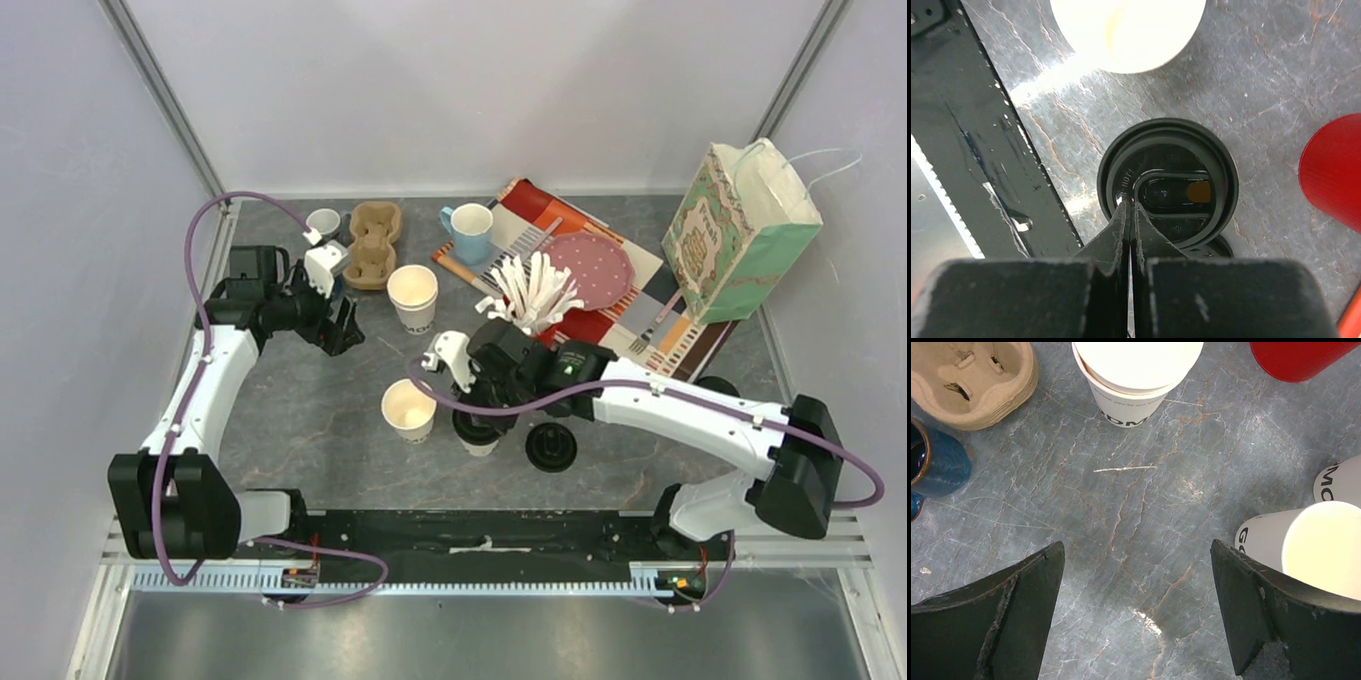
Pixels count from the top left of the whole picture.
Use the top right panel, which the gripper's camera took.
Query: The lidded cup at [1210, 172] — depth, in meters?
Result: 0.153 m.
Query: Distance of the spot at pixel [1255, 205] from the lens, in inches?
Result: 11.4 in.
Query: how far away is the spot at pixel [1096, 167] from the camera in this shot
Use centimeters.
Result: 29.3 cm.
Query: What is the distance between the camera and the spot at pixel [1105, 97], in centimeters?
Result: 27.6 cm.
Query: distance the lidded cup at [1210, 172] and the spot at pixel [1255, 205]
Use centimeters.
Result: 16.5 cm.
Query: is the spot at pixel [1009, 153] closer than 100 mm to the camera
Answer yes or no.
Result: No.
